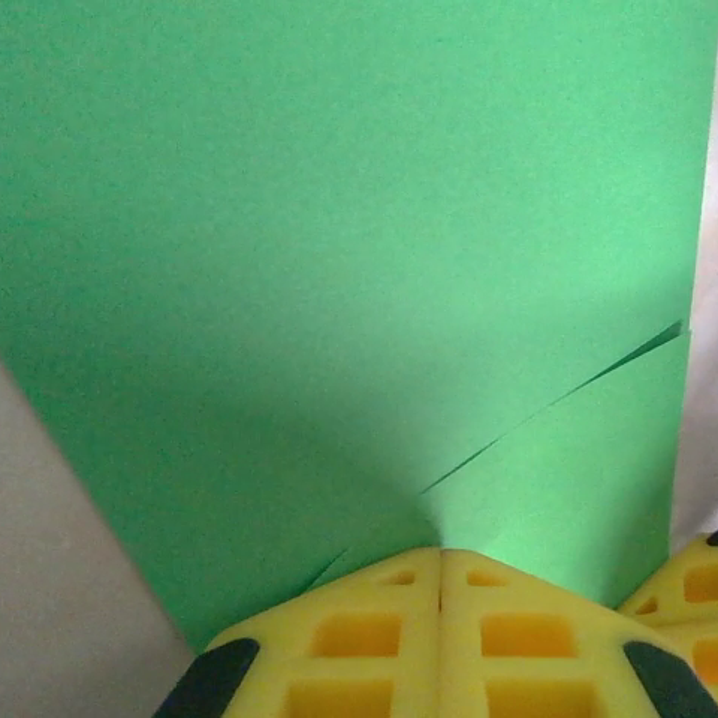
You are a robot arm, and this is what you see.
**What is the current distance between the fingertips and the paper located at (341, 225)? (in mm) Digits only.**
58

